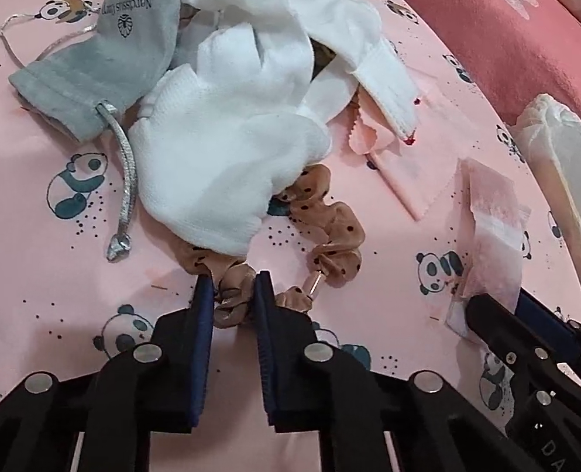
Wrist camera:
Q: What distance separates the spot at pixel (230, 258) from the camera? Give it in cm. No need to be exact. Tell me briefly.
A: Looks like 13 cm.
Q: What distance separates the spot at pixel (158, 121) from the camera? Give it in cm. No need to be exact. Tell me briefly.
A: Looks like 11 cm.
Q: What distance separates the spot at pixel (385, 148) from the camera? Give it in cm. No need to be exact. Tell me briefly.
A: Looks like 18 cm.
Q: What distance separates the spot at pixel (119, 57) from the camera? Give it in cm. No need to be exact. Tell me briefly.
A: Looks like 13 cm.
Q: What distance separates the spot at pixel (394, 141) from the camera? Give it in cm. No need to be exact. Tell me briefly.
A: Looks like 19 cm.
Q: What distance separates the spot at pixel (334, 21) from the camera? Give it in cm. No need to be exact. Tell me briefly.
A: Looks like 13 cm.
Q: what depth is the spot at pixel (271, 351) at
Give it in cm. No need to be exact. Tell me briefly.
A: Maybe 9 cm.
